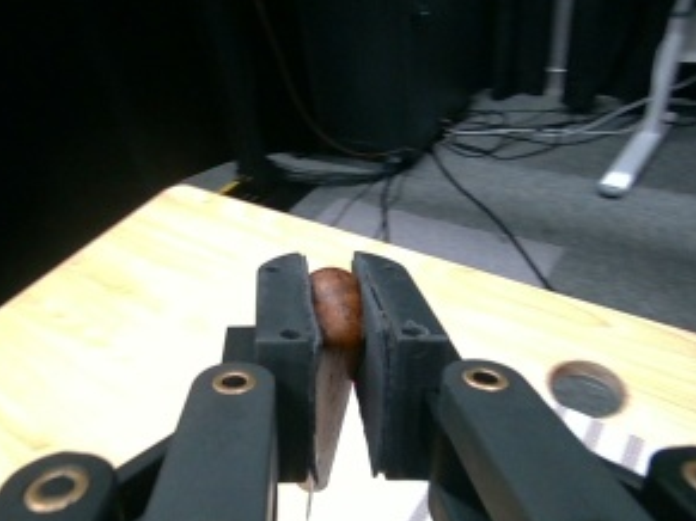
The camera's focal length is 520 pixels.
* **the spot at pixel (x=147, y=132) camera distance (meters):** 1.50
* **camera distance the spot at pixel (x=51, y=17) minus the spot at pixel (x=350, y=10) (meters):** -0.28
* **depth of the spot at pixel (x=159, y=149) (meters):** 1.56
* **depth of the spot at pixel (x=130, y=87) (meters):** 1.41
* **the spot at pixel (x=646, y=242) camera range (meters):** 1.43
